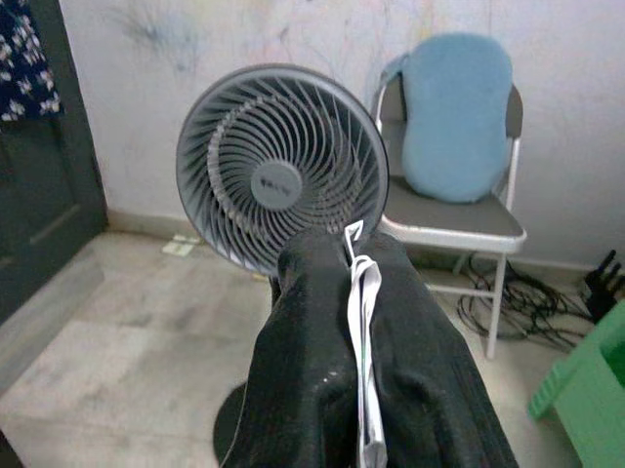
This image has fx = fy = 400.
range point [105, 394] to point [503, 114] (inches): 46.7
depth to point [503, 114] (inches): 40.3
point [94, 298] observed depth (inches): 45.5
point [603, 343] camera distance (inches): 30.8
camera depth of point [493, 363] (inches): 41.7
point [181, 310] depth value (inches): 45.1
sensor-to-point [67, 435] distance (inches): 33.2
